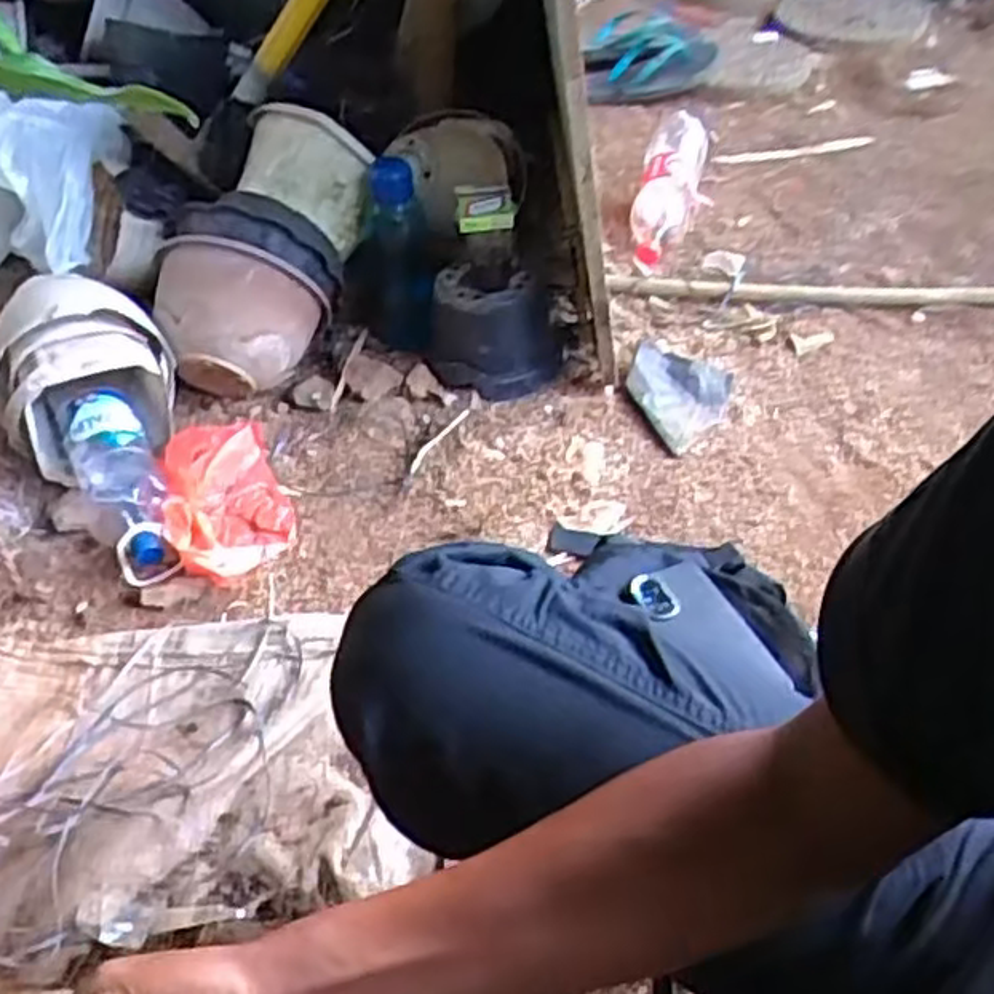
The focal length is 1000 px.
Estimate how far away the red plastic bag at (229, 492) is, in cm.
109.6
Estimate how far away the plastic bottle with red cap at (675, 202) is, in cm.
141.4
